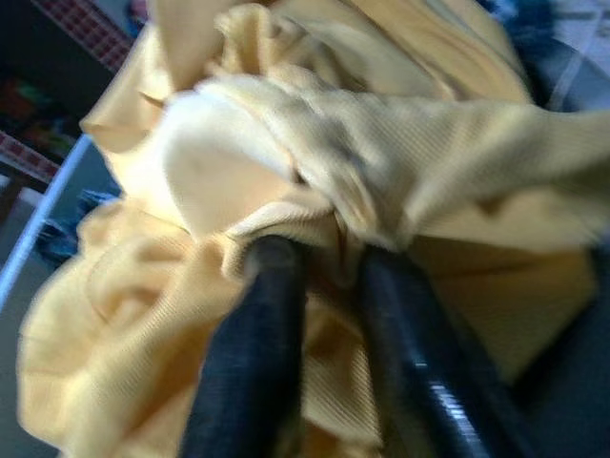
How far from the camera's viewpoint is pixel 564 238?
0.09 meters

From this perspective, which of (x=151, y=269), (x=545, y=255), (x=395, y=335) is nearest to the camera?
(x=395, y=335)

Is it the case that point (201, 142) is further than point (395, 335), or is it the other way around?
point (201, 142)

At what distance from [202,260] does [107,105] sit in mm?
186

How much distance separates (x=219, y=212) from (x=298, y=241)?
0.119ft

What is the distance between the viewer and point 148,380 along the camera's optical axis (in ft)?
0.32

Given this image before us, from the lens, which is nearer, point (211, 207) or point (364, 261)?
point (364, 261)

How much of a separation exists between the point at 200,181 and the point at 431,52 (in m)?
0.10

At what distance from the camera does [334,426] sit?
8.1 centimetres

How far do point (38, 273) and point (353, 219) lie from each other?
12.14 inches

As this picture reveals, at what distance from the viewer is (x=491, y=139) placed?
0.08m

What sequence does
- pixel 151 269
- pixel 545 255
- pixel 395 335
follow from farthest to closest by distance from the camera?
pixel 151 269, pixel 545 255, pixel 395 335

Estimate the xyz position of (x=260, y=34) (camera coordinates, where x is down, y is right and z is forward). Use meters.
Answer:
(-0.069, -0.016, 0.134)

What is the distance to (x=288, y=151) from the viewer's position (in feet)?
0.28

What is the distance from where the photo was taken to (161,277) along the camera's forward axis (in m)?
0.12

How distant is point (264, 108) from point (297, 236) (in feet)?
0.11

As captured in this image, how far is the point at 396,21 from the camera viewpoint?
14.8 cm

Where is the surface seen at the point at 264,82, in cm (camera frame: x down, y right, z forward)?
(-4.2, -1.2, 10.7)

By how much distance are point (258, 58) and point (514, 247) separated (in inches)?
4.01

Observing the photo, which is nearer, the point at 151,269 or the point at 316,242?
the point at 316,242

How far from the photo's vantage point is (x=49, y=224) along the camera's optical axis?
307 millimetres

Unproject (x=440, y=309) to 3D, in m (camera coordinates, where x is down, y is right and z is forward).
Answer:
(0.014, 0.023, 0.067)

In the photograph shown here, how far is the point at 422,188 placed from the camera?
0.08 m
